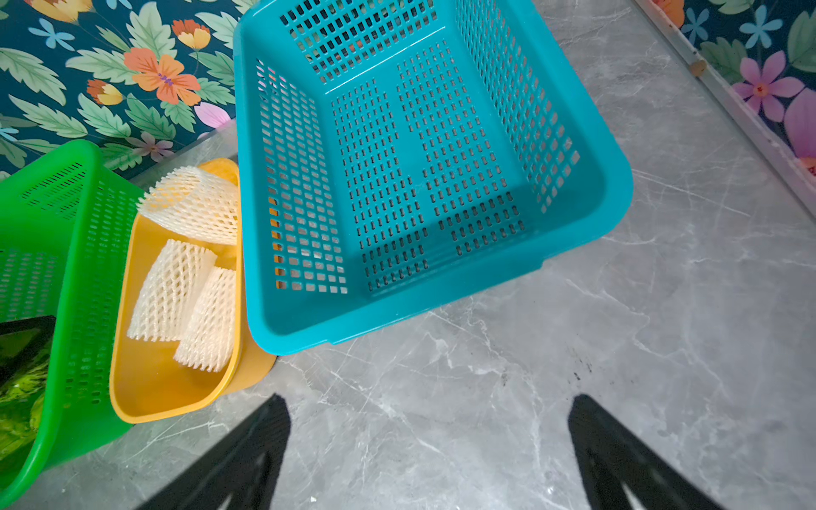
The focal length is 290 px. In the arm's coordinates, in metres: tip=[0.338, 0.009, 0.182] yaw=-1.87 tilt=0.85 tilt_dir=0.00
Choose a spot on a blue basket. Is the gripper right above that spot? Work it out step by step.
Blue basket: pixel (429, 285)
Where the gripper would land: (485, 377)
Gap right in the image: about -0.017 m
Gap up in the image: about 0.054 m
Image right, in the arm's axes = (cos(yaw), sin(yaw)) = (cos(-1.87), sin(-1.87)) = (-0.295, -0.956)
Image up, in the arm's axes = (-sin(yaw), cos(yaw)) = (0.956, -0.295)
Move = gap right * image right + gap up * image up = -0.017 * (-0.295, -0.956) + 0.054 * (0.956, -0.295) = (0.057, 0.000) m
Target = tip + move = (0.338, 0.009) + (0.057, 0.000) = (0.395, 0.009) m
Distance to move = sqrt(0.057^2 + 0.000^2) = 0.057 m
Lined up (within 0.02 m)? 0.057 >= 0.02, so no
